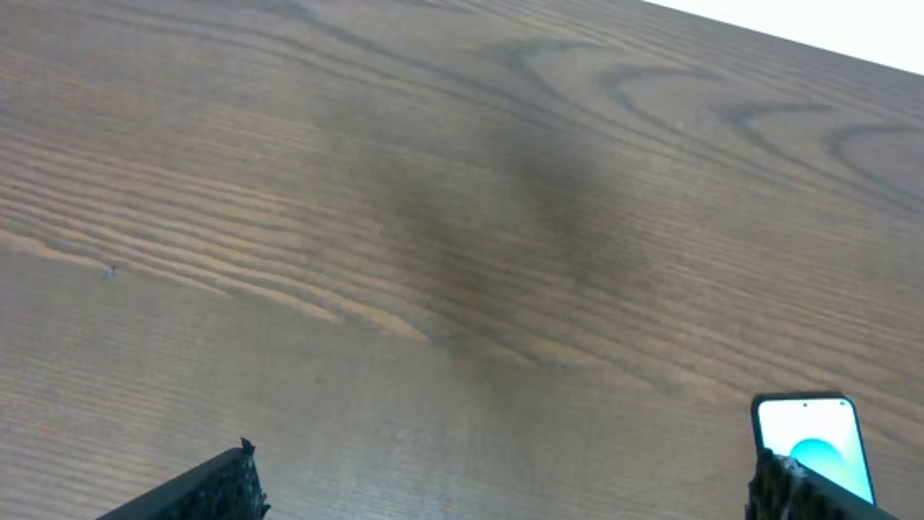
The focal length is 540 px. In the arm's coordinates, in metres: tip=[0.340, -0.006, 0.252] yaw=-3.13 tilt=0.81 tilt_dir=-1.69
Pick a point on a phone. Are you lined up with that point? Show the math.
Phone: pixel (808, 422)
Where the gripper would land if lowered straight down: (456, 486)
Error right in the image ~ 0.242 m
Error up in the image ~ 0.044 m
Image right, in the arm's axes = (cos(yaw), sin(yaw)) = (cos(-3.13), sin(-3.13)) = (-1.000, -0.012)
Image up, in the arm's axes = (-sin(yaw), cos(yaw)) = (0.012, -1.000)
Move = error right * image right + error up * image up = 0.242 * (-1.000, -0.012) + 0.044 * (0.012, -1.000) = (-0.241, -0.047) m
Target = tip + move = (0.340, -0.006) + (-0.241, -0.047) = (0.099, -0.053) m
Distance to move = sqrt((-0.241)**2 + (-0.047)**2) = 0.246 m
Lined up (within 0.02 m)? 0.246 >= 0.02, so no
